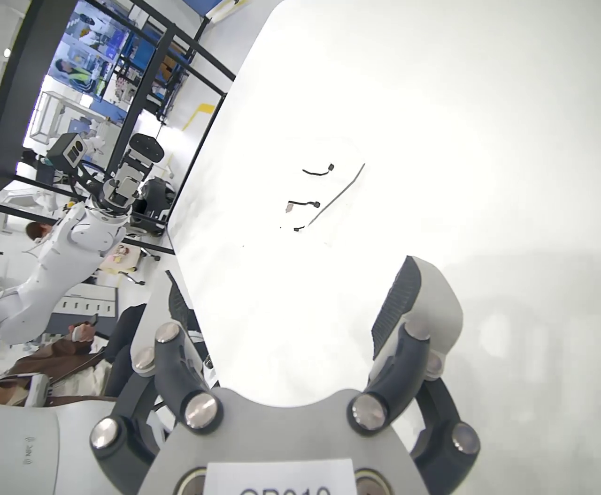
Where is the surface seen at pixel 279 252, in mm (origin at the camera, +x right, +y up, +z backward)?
(-20, -7, -273)

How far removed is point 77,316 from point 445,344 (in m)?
3.06

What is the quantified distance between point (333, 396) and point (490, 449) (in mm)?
132

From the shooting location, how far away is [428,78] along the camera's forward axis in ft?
0.63

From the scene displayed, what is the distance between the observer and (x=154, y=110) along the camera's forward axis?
3.36 m

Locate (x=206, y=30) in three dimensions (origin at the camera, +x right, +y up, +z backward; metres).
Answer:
(-1.412, 3.477, -3.296)

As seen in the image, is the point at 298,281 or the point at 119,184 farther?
the point at 119,184

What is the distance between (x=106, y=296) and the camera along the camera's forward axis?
2.56 meters

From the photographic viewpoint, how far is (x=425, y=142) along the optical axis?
183mm

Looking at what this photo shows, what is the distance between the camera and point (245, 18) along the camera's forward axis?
2308 mm

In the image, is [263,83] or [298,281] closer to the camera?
[298,281]

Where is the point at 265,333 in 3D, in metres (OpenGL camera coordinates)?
(-0.034, -0.098, -0.256)

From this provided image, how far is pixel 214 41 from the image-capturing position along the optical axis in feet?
9.30

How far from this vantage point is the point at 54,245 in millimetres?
428

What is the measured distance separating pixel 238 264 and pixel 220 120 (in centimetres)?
39.5

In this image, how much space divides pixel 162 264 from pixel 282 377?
7.840 ft

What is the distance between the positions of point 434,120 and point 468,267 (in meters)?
0.13

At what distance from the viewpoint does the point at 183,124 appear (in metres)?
2.69

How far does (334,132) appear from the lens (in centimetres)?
25.8

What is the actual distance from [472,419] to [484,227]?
117mm

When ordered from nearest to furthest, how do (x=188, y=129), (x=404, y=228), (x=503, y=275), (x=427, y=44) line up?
1. (x=503, y=275)
2. (x=404, y=228)
3. (x=427, y=44)
4. (x=188, y=129)

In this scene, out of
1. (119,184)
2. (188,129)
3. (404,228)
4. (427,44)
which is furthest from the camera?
(188,129)

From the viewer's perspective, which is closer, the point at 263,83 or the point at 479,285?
the point at 479,285
